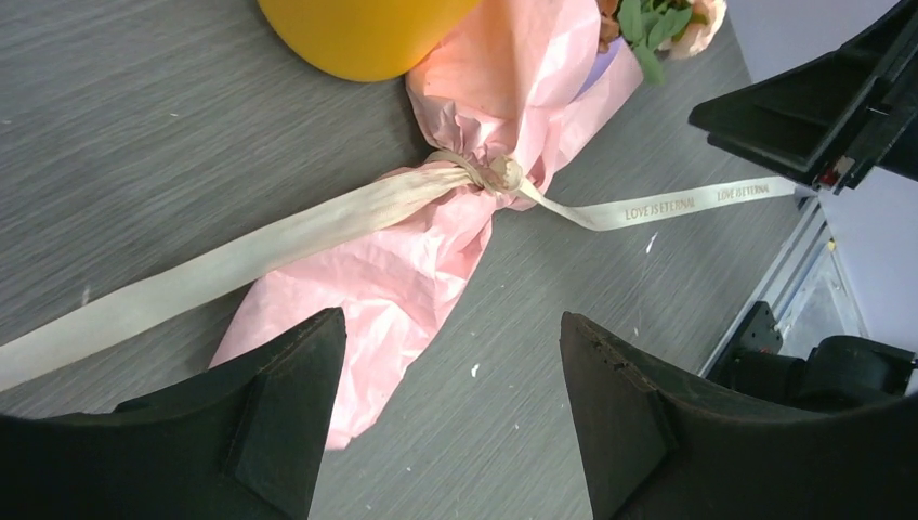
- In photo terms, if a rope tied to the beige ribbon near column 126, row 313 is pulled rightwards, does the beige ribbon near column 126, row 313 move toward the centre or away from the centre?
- Toward the centre
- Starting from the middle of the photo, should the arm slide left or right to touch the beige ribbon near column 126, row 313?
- Left
